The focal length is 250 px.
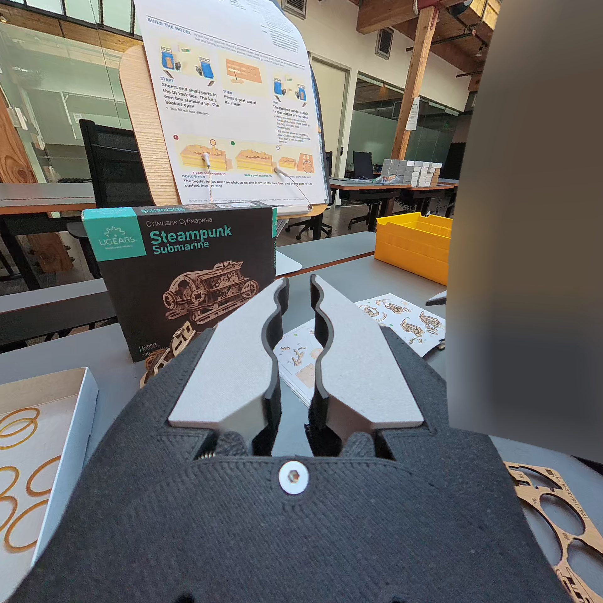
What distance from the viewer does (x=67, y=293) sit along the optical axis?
1.414ft

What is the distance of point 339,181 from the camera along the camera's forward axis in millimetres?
2566

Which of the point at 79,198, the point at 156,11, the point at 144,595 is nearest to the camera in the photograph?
the point at 144,595

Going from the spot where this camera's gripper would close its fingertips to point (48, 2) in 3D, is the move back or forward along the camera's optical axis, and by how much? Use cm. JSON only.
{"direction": "forward", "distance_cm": 249.0}

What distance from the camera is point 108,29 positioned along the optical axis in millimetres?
2888

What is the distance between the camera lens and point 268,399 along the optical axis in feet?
0.232

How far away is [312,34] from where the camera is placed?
12.728 ft

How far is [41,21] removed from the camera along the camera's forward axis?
267.1cm

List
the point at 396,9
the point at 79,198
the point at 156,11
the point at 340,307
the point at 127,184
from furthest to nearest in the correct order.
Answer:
the point at 396,9 > the point at 79,198 > the point at 127,184 > the point at 156,11 > the point at 340,307

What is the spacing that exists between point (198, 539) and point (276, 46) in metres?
0.620

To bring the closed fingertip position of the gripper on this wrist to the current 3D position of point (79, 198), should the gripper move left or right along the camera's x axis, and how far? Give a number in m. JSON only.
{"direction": "left", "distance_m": 1.142}

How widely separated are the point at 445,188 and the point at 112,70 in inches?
174.00

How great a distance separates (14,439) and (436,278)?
668 mm

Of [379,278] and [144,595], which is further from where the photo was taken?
[379,278]

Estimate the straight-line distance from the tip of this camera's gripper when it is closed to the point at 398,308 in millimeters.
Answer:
341

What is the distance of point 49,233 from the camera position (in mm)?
2017

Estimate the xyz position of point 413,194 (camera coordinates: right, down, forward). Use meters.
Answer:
(1.386, -1.324, 3.132)

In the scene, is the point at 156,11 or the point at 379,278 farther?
the point at 379,278

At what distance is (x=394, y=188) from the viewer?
103.59 inches

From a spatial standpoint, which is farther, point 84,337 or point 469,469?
point 84,337

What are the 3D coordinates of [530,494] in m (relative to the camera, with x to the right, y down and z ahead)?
(0.184, 0.155, 0.204)

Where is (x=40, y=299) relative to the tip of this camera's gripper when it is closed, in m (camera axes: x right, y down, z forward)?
(-0.424, 0.011, 0.259)

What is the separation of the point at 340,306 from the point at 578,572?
0.253m

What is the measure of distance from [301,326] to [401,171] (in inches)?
132.35

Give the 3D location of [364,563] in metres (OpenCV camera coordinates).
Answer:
(0.010, 0.041, 0.040)

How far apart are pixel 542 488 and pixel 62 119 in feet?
15.588

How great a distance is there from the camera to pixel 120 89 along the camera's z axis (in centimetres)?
320.6
